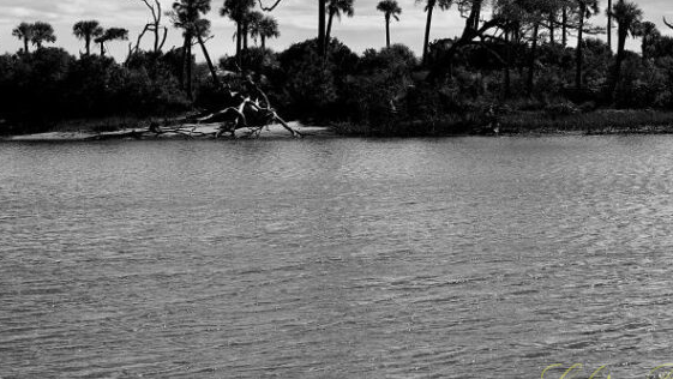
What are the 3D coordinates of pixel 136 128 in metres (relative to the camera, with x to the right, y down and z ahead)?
(-12.07, -3.64, 63.11)

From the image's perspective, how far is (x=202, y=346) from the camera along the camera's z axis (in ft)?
39.6

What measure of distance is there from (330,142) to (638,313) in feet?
139

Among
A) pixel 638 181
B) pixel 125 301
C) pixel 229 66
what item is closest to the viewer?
pixel 125 301

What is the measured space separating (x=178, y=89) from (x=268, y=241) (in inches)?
2085

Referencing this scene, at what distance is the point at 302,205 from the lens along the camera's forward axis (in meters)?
26.1

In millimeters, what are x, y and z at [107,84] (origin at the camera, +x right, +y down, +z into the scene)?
(-15121, -6916, 68925)

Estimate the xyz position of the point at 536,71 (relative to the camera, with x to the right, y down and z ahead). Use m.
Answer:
(14.73, -8.71, 77.88)

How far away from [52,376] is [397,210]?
14.8 meters

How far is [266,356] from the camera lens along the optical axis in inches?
454

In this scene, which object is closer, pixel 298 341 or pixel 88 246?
pixel 298 341

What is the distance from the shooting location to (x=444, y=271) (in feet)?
54.1

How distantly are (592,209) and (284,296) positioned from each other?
482 inches

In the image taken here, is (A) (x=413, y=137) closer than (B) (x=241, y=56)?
Yes

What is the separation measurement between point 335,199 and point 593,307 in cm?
1403

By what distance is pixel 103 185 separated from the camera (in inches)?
1281

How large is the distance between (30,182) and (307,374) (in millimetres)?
24924

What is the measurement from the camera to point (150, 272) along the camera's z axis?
1684 cm

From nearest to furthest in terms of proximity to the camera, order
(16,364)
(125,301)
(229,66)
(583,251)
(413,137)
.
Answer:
(16,364), (125,301), (583,251), (413,137), (229,66)

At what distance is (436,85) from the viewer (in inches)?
2532

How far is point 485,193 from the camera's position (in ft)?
93.4

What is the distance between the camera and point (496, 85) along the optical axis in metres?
76.0

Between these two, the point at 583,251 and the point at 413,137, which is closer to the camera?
the point at 583,251
